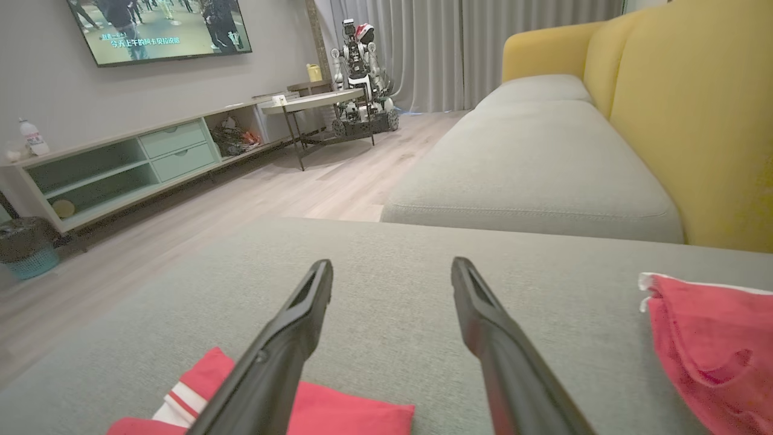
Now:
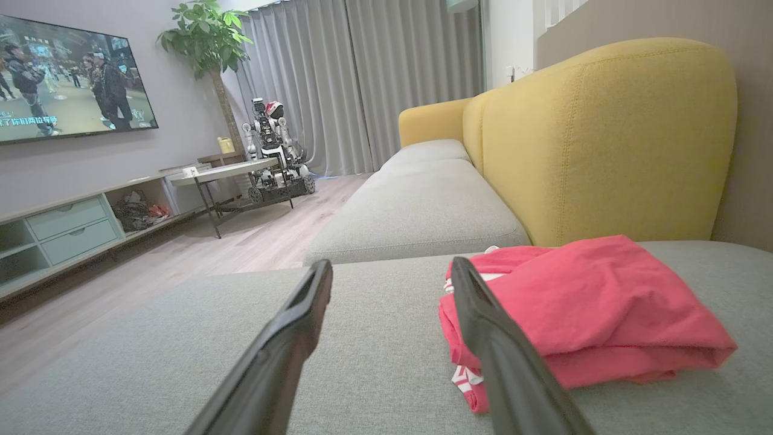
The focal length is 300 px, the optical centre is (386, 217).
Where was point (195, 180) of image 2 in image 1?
[283, 109]
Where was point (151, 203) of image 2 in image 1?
[244, 130]
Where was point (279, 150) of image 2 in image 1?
[365, 80]
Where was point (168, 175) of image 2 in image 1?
[259, 102]
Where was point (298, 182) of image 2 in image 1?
[381, 117]
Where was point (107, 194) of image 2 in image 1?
[206, 119]
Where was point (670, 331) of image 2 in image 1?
out of view
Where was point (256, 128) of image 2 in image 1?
[344, 54]
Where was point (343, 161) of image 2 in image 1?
[432, 95]
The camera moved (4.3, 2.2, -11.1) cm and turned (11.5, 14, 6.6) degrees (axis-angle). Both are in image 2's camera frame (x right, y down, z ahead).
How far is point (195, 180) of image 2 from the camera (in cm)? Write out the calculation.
Same point in image 1: (283, 109)
Lens distortion: small
Corrected for the turn = (283, 109) rotated by (-11.5, -14, -6.6) degrees = (190, 182)
Shift in x = 190 - 195 = -5 px, too small to triangulate
Estimated depth: about 202.1 cm
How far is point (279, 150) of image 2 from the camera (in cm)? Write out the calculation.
Same point in image 1: (365, 80)
Lens distortion: small
Corrected for the turn = (365, 80) rotated by (-11.5, -14, -6.6) degrees = (280, 150)
Shift in x = 280 - 279 = 1 px, too small to triangulate
Estimated depth: about 284.5 cm
